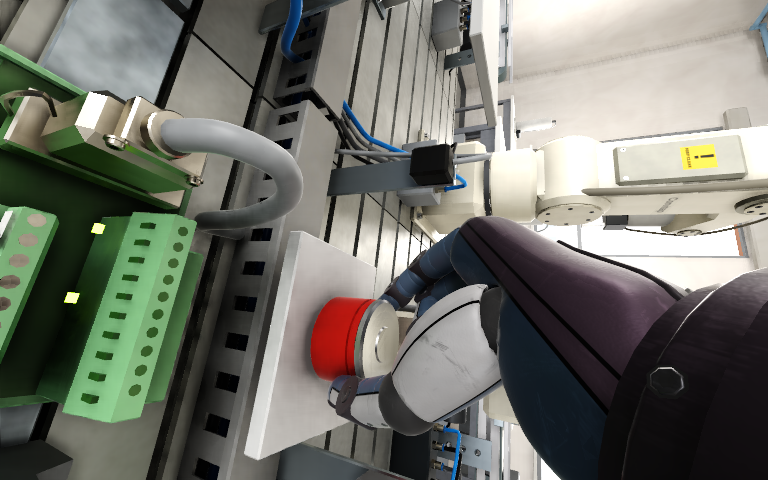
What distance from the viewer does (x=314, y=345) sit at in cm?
13.6

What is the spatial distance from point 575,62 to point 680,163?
4814 millimetres

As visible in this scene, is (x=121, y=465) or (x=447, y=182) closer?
(x=121, y=465)

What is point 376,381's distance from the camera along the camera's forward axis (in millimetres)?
101

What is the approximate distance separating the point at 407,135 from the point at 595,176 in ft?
0.84

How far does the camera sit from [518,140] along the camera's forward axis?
4.14 metres

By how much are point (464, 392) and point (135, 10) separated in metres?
0.20

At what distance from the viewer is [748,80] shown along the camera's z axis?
3.28 meters

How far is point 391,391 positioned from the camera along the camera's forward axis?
0.290ft

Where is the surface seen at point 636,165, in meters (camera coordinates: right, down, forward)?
(0.315, -0.093, 0.389)

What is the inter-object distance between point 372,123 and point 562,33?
4600 millimetres

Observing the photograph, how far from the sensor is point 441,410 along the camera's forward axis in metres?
0.08

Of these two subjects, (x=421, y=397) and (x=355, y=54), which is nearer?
(x=421, y=397)

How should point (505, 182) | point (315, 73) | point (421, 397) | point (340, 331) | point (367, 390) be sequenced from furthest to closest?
point (505, 182) > point (315, 73) > point (340, 331) > point (367, 390) > point (421, 397)

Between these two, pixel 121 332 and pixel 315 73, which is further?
pixel 315 73

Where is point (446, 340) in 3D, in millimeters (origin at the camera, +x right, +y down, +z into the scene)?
(15, 24, 75)

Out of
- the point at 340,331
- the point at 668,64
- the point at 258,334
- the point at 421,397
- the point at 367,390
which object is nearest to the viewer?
the point at 421,397

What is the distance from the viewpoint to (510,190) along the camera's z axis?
0.44 m

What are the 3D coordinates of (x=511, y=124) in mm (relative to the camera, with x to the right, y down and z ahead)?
(1407, -1274, 3438)

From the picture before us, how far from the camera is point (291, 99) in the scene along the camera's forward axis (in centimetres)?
22.3

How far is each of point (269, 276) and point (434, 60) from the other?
0.58m

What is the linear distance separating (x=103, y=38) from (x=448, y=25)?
57.4cm

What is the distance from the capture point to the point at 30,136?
0.285 feet
